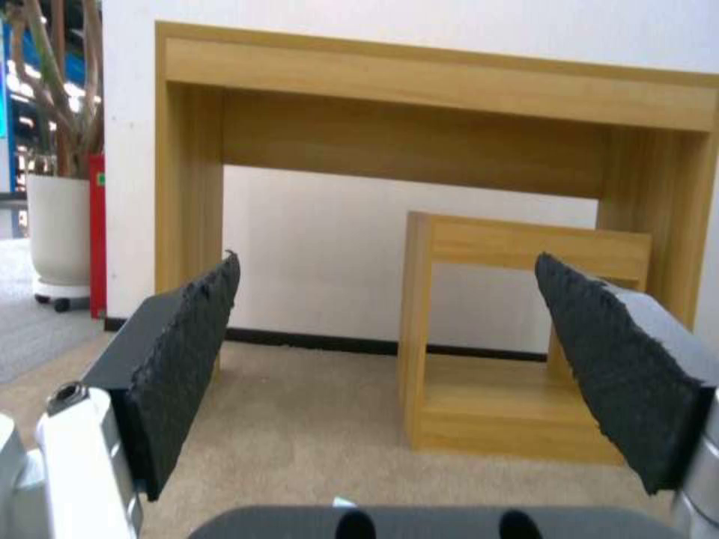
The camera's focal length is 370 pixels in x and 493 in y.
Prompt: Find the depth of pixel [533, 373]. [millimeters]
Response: 1200 mm

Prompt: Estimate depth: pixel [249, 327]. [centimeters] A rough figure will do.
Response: 151 cm

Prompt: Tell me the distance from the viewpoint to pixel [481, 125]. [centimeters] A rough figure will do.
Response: 115 cm

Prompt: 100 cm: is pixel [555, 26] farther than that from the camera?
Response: Yes

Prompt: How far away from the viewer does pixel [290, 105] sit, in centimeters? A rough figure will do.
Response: 114 cm

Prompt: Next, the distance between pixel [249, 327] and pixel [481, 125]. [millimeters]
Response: 1070 mm

